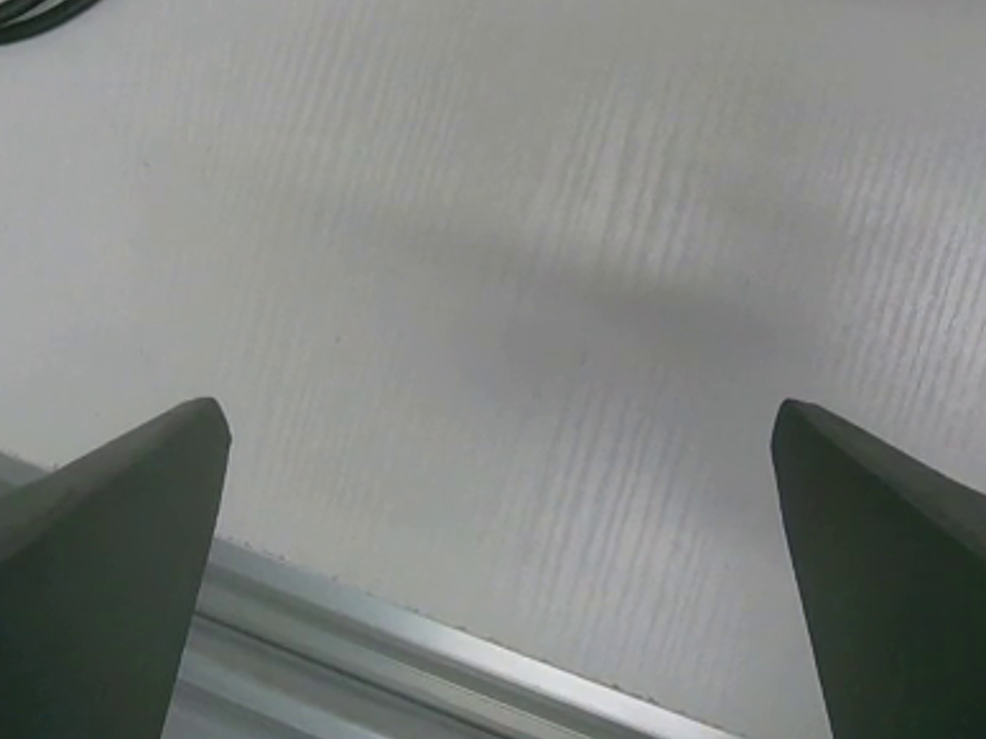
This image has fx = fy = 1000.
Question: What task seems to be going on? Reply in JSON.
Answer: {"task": "unclear", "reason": "nothing is held and there is no object between the fingers"}

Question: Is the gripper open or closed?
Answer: The gripper is open, with its two fingers well apart.

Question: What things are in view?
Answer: Two dark gripper fingers, a pale flat surface, a grooved silver metal rail and part of a dark cable-like loop are in view.

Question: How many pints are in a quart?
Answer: Two pints

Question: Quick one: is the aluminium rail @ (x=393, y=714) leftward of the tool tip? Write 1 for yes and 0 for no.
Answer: 1

